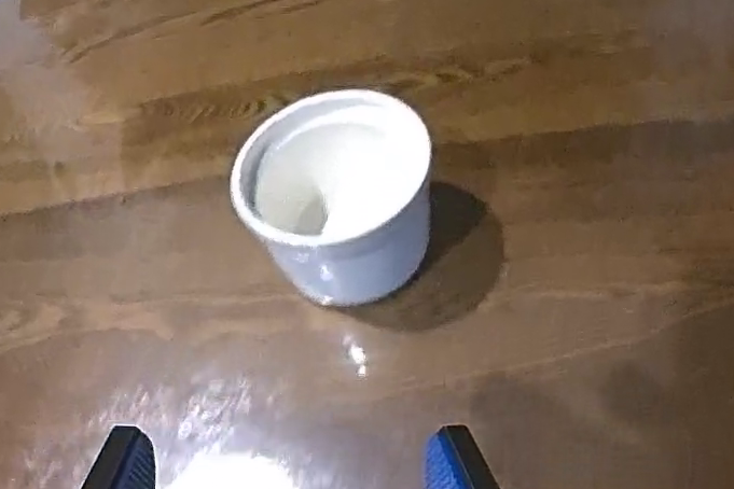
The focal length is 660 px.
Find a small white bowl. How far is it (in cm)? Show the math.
Location: (337, 201)
Opposite edges: (330, 91), (330, 307)
Span in pixels = 307 - 91 = 216 px
True span ≈ 9.8 cm
Distance from the camera = focal length × true span / span in pixels = 660 × 9.8 / 216 = 29.9 cm
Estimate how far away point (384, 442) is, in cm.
26.4
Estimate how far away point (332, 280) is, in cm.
28.0
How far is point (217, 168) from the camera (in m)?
0.377
